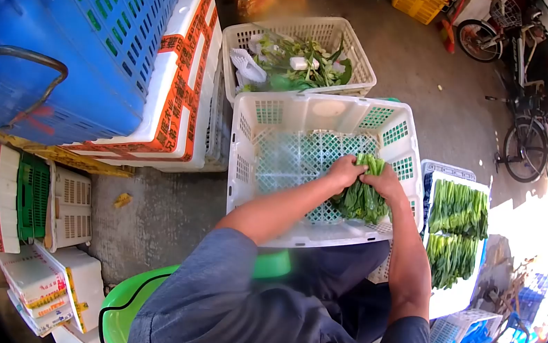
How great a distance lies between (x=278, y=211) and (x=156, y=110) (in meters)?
0.311

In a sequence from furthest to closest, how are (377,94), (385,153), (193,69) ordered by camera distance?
(377,94) > (385,153) > (193,69)

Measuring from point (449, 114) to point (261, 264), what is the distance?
1472mm

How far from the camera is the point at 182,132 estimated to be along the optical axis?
480 mm

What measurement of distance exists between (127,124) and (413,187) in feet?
2.173

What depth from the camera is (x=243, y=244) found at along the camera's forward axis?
0.986 ft

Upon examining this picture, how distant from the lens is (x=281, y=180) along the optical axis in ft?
1.997

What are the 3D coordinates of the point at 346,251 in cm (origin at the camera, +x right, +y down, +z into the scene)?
(18.2, 20.8, 49.4)

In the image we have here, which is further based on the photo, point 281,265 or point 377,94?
point 377,94

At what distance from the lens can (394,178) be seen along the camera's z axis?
1.520 feet

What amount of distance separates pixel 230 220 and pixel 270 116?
0.336 m

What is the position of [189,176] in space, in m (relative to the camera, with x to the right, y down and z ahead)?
(-0.405, 0.029, 0.969)

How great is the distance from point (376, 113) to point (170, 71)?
21.49 inches

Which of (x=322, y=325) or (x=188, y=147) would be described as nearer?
(x=322, y=325)

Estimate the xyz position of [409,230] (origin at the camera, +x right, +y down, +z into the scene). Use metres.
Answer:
(0.286, 0.134, 0.375)

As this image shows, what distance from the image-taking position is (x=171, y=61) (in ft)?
1.261

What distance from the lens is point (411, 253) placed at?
0.345 m

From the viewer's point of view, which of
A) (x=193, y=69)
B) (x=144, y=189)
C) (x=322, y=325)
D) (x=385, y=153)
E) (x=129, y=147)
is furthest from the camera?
(x=144, y=189)

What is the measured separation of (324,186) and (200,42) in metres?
0.535

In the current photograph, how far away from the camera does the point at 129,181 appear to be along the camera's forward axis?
37.17 inches

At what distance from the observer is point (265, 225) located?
380 mm

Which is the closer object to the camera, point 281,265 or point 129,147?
point 129,147

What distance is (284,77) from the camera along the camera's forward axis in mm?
768
